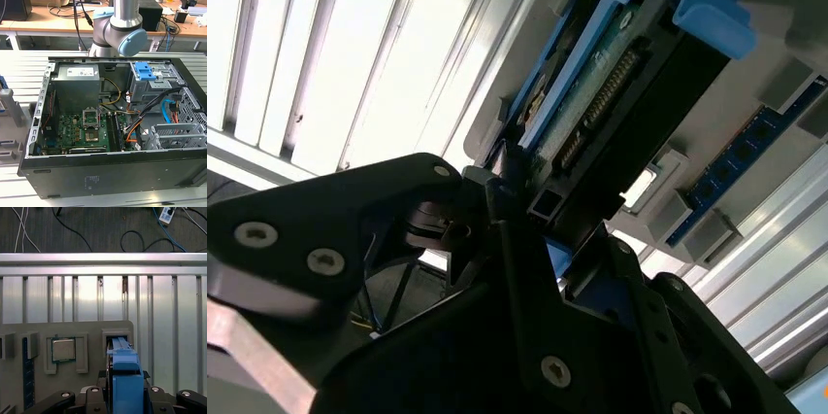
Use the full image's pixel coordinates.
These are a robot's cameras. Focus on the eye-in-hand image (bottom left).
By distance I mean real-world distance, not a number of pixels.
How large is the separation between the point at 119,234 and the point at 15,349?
1.059 meters

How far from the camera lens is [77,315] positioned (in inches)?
10.85

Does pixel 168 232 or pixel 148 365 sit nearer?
pixel 148 365

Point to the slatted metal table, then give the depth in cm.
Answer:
(190, 336), 27.0 cm

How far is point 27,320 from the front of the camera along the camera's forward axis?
0.279 meters

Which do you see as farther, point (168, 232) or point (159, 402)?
point (168, 232)

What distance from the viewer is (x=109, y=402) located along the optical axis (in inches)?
4.79

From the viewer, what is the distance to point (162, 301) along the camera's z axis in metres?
0.273

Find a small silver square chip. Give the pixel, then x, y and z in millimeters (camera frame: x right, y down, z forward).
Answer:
(63, 349), at (-60, 57, 256)

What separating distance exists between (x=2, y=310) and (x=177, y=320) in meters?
0.284

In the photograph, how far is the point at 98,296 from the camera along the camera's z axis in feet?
0.917

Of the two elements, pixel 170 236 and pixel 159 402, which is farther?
pixel 170 236

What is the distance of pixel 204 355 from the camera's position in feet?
0.881

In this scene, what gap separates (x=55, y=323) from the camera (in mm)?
268

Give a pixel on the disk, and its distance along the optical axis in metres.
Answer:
(124, 358), 0.129 metres

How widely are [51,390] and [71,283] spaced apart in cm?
16.8

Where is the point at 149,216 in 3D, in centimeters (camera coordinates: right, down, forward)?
(31.0, -62.9, 112.8)

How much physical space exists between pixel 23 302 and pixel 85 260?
12.0cm

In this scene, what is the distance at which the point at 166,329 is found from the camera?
27.1 centimetres

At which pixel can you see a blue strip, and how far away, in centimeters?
(25,371), 24.6 centimeters

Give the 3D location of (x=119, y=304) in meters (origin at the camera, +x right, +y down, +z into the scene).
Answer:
(0.026, -0.009, 0.274)
